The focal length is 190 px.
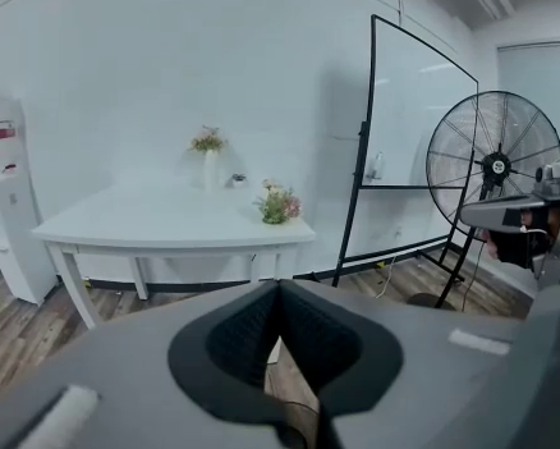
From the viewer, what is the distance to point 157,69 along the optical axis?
675 millimetres

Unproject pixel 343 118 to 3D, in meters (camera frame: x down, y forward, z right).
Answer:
(-0.651, 1.046, 0.402)

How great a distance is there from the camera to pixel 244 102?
872 mm

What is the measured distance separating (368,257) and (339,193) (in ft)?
1.500

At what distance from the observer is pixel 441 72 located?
0.775 metres

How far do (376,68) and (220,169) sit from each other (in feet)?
3.200

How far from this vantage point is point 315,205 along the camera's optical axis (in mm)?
1247

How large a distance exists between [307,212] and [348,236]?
1.085ft

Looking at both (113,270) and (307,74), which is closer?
(307,74)

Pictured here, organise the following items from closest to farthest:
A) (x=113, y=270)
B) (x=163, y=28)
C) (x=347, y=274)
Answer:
(x=163, y=28) → (x=113, y=270) → (x=347, y=274)

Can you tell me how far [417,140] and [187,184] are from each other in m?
1.346

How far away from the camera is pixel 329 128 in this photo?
41.34 inches

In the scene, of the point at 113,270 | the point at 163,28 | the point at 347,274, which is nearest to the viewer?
the point at 163,28

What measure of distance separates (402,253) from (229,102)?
1965 millimetres

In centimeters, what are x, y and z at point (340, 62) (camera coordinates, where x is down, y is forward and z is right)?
(-97.7, 88.6, 38.2)

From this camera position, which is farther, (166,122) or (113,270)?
(113,270)

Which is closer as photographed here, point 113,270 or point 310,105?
point 310,105

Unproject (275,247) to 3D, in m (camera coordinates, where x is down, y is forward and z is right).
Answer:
(0.071, 0.595, -0.014)

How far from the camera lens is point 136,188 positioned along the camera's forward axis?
830 millimetres

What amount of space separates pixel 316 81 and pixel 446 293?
1.620 m

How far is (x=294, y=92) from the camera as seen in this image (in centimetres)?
91.0

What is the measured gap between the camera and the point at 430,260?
1646 mm

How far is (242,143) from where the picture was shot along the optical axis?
3.164 ft
